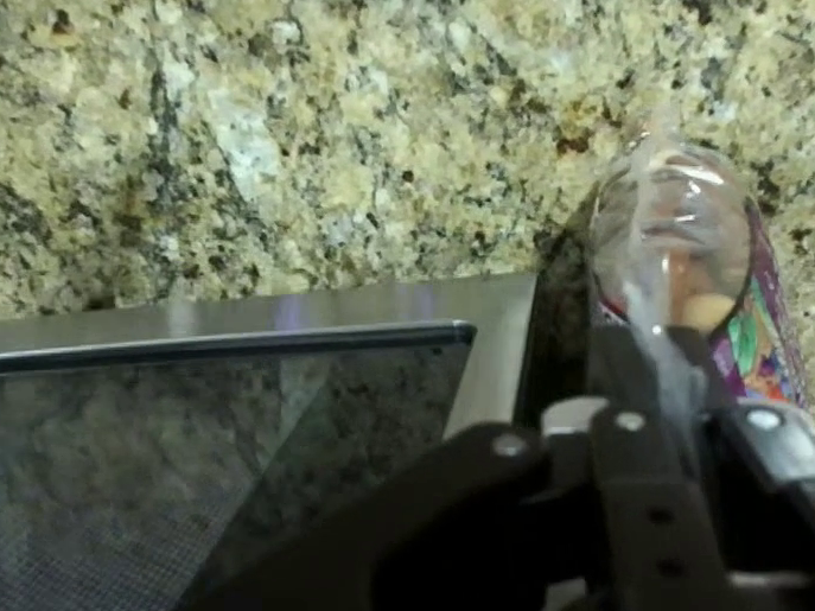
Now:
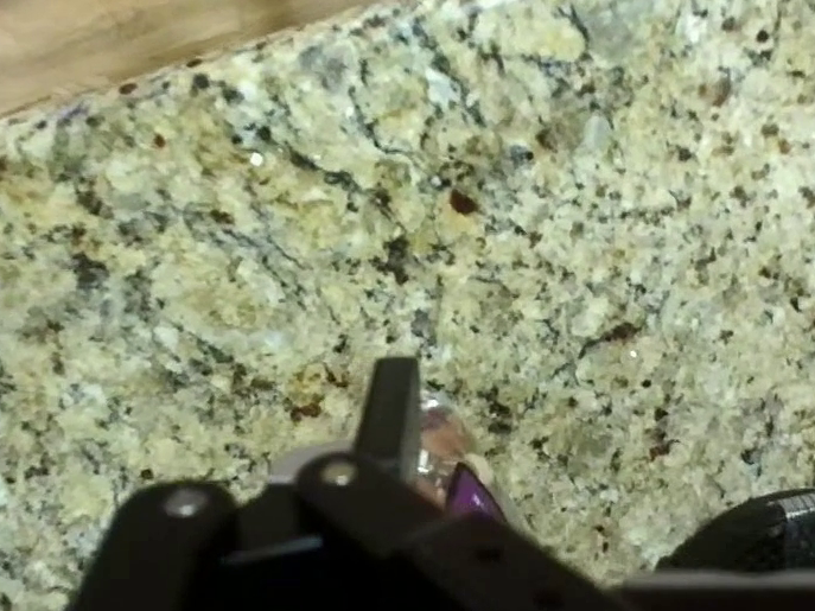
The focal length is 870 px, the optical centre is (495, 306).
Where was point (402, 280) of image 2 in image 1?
[705, 21]
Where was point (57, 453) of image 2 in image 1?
[332, 135]
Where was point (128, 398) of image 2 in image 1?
[409, 92]
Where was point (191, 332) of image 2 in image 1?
[483, 36]
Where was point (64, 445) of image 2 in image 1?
[340, 128]
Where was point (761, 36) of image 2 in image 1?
out of view
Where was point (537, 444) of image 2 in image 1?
[798, 235]
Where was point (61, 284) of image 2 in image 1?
out of view
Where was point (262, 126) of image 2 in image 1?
out of view
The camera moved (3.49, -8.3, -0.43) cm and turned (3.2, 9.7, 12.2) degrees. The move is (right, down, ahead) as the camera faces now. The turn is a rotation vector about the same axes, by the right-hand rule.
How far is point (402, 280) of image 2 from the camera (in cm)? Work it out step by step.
Match in image 1: (705, 21)
Lens distortion: small
Without the rotation = (705, 21) rotated by (-3.2, -9.7, -12.2) degrees = (496, 58)
Parallax in y = 58 − 280 = -222 px
Pixels from centre = 58 − 306 = -248 px
Depth = (focal length × move down − pixels from centre × move ahead) ÷ parallax = (870 × (-8.3) − (-248) × (-0.43)) ÷ (-222) = (-7221 − 106.64) ÷ (-222) = -7327.64 ÷ (-222) = 33.0 cm
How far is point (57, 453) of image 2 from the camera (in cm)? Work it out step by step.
Match in image 1: (332, 135)
Lens distortion: small
Without the rotation = (332, 135) rotated by (-3.2, -9.7, -12.2) degrees = (147, 233)
Parallax in y = 233 − 453 = -220 px
Pixels from centre = 233 − 306 = -73 px
Depth = (focal length × move down − pixels from centre × move ahead) ÷ parallax = (870 × (-8.3) − (-73) × (-0.43)) ÷ (-220) = (-7221 − 31.39) ÷ (-220) = -7252.39 ÷ (-220) = 33.0 cm
